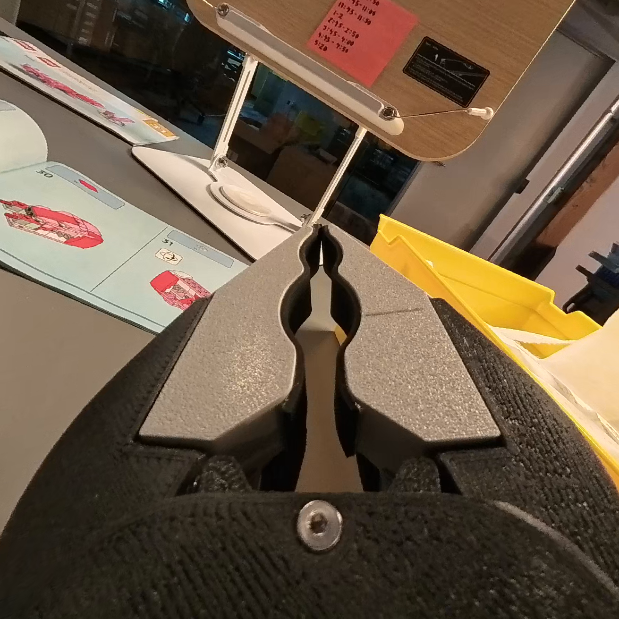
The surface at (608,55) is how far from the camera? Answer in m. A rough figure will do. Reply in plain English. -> Roughly 2.93 m.
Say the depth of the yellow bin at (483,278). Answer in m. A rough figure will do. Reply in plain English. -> Close to 0.33 m.
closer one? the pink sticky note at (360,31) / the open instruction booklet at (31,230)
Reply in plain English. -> I'd say the open instruction booklet.
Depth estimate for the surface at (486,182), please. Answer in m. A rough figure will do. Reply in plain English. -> The depth is 3.67 m.
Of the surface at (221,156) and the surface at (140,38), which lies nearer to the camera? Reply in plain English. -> The surface at (221,156).
